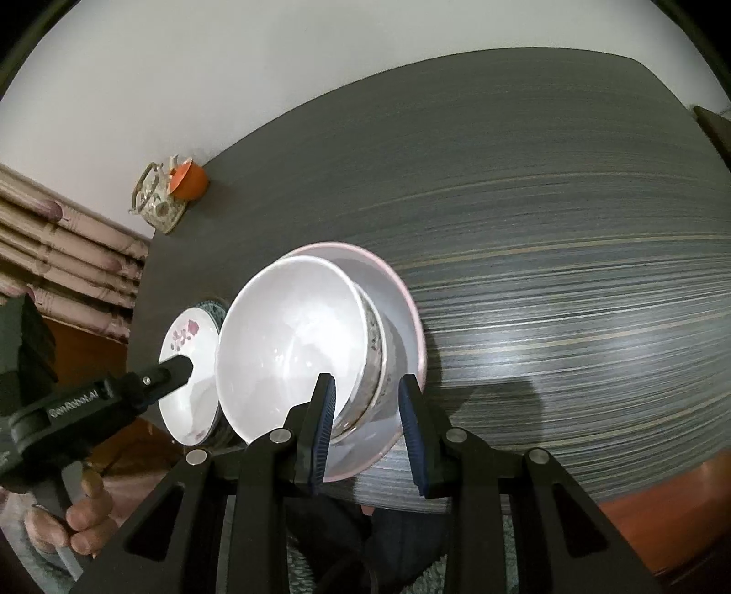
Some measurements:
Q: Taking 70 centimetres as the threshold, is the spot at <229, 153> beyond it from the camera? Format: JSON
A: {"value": false}
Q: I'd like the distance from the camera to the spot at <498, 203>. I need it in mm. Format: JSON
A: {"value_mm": 220}
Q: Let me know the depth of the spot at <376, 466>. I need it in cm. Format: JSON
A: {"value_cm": 20.8}
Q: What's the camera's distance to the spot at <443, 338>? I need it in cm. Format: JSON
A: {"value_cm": 21.3}
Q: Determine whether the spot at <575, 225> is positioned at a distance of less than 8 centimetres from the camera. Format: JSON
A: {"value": false}
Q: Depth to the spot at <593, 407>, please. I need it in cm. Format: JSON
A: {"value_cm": 14.7}
